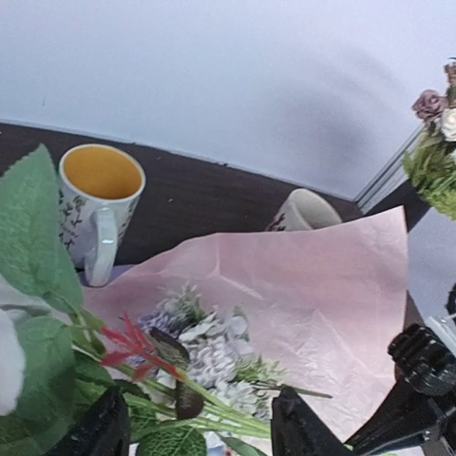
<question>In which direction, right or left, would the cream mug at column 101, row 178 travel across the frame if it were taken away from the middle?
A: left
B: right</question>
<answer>A</answer>
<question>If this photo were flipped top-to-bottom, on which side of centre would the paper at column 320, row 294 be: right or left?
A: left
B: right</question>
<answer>B</answer>
